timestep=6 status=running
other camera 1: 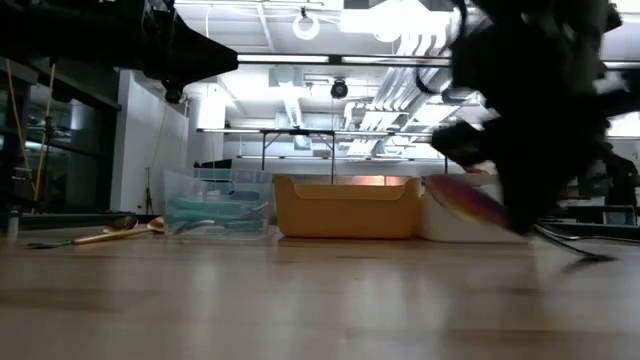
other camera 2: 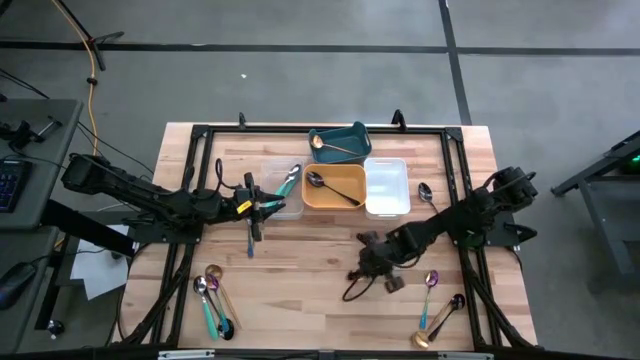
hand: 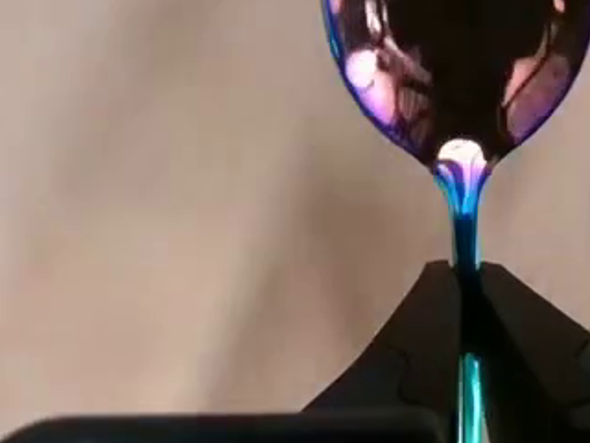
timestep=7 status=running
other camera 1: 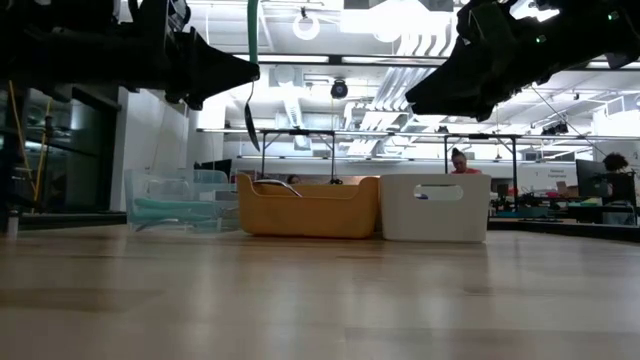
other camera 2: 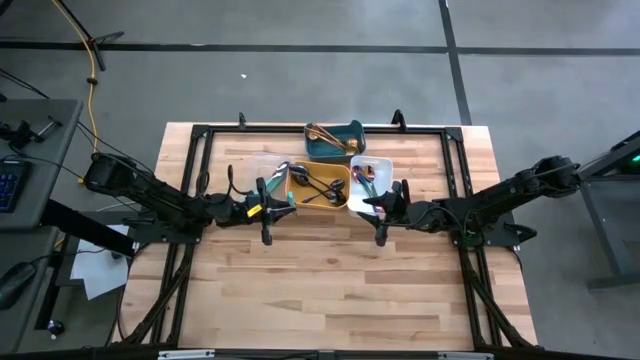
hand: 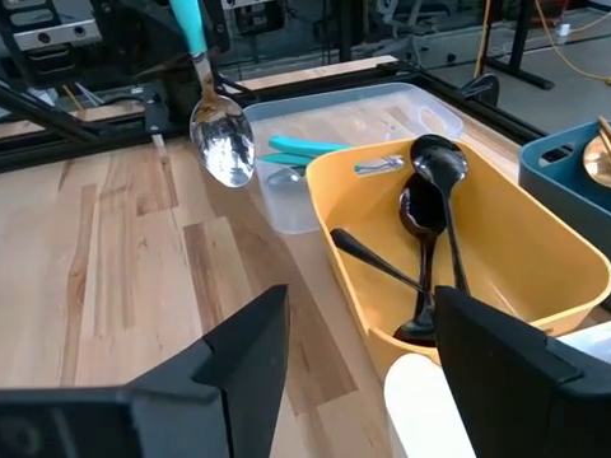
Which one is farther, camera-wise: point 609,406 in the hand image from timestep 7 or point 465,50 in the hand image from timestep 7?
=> Of point 609,406 in the hand image from timestep 7 and point 465,50 in the hand image from timestep 7, the one farther from the camera is point 465,50 in the hand image from timestep 7.
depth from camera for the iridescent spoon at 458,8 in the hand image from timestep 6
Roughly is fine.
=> The depth at the iridescent spoon at 458,8 in the hand image from timestep 6 is 9cm.
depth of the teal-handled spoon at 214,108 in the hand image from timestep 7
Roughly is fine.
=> The camera sees the teal-handled spoon at 214,108 in the hand image from timestep 7 at a depth of 24cm.
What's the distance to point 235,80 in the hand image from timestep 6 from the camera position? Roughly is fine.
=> Point 235,80 in the hand image from timestep 6 lies at roughly 13cm from the camera.
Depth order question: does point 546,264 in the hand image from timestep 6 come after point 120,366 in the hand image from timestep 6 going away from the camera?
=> No
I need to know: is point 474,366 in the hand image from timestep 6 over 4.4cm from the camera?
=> Yes
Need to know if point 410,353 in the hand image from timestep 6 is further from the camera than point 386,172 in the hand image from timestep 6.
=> No
